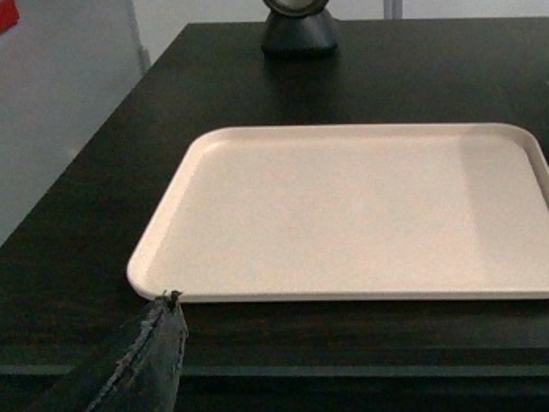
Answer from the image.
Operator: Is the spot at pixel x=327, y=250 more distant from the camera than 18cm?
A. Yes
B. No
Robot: A
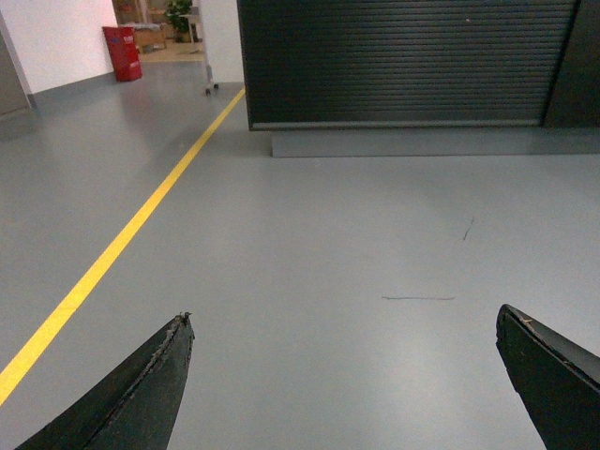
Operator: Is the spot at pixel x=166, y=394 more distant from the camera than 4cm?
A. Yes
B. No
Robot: A
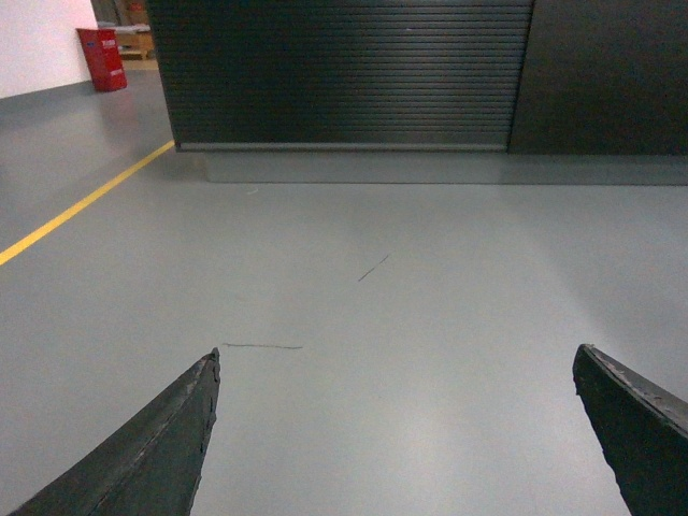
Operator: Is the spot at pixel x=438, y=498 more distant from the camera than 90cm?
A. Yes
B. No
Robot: B
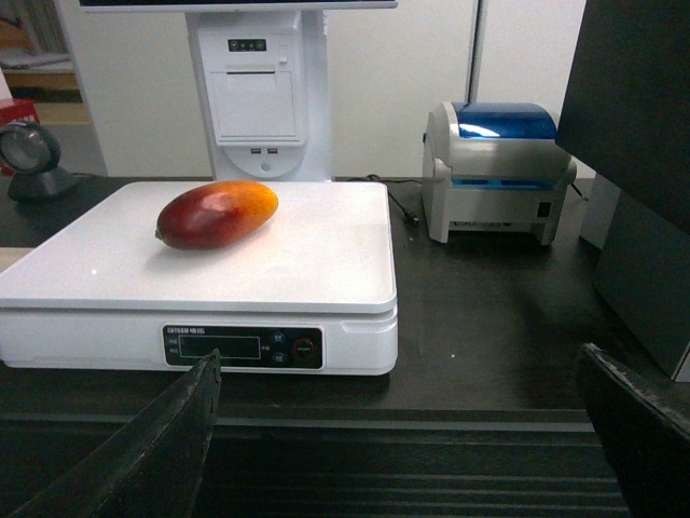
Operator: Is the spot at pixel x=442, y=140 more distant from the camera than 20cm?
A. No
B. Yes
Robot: B
